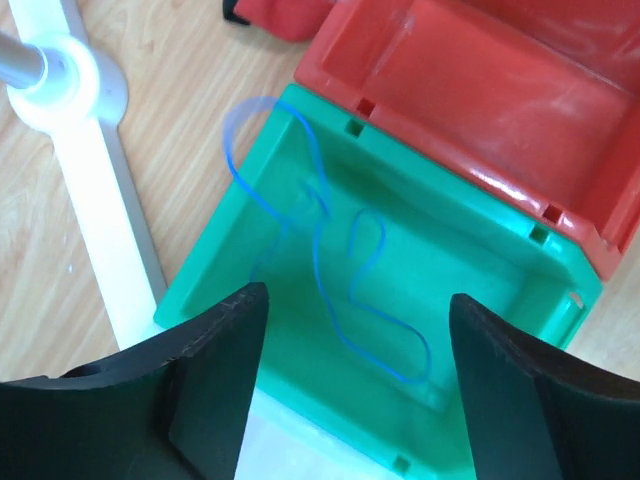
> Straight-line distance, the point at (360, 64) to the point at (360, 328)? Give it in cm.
Close to 14.9 cm.
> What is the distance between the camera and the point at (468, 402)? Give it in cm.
About 11.6 cm from the camera.
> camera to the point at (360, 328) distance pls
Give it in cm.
I'd estimate 25.6 cm.
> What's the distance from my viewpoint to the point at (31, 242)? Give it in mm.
It's roughly 290 mm from the lens.
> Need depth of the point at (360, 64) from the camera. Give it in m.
Somewhere near 0.230 m.
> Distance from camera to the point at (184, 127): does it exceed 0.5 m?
no
